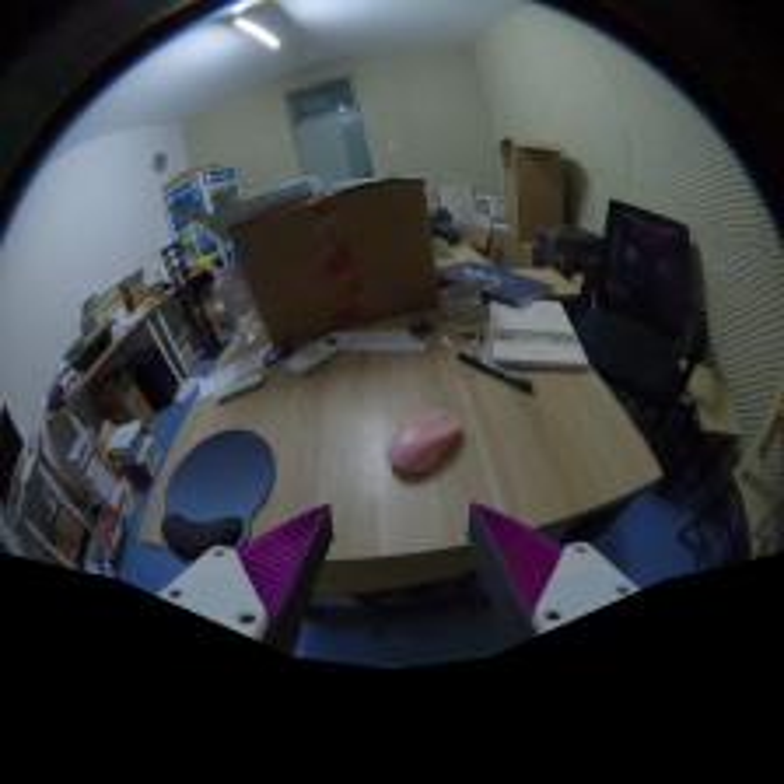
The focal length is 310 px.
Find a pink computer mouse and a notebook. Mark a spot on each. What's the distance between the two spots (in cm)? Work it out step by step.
Pink computer mouse: at (421, 439), depth ≈ 37.3 cm
Notebook: at (537, 334), depth ≈ 53.2 cm
Difference across the image ≈ 29.3 cm
Depth difference = 53.2 − 37.3 = 15.9 cm
Distance = √(difference across the image² + depth difference²) = √(29.3² + 15.9²) = 33.3 cm
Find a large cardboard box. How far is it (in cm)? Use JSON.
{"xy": [362, 253], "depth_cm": 59.2}
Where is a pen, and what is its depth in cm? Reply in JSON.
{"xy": [491, 369], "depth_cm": 48.4}
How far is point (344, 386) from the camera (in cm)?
53.2
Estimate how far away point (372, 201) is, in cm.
52.7
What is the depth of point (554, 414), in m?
0.397
